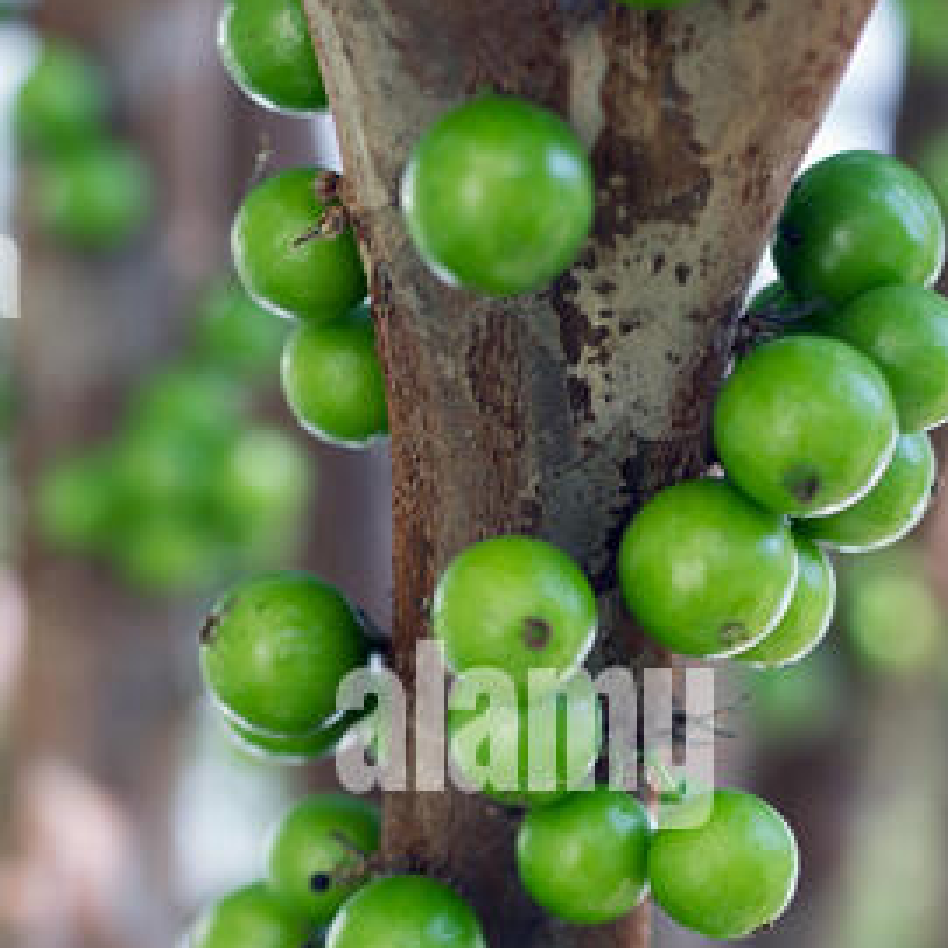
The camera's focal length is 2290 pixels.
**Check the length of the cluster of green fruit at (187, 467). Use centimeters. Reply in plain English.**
5.9 cm, roughly.

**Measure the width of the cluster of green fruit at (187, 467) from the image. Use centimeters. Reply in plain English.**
roughly 4.1 cm

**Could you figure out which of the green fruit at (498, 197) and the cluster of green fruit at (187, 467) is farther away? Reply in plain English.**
The cluster of green fruit sits farther back.

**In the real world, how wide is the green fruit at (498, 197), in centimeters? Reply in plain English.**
My estimate is 1.8 cm.

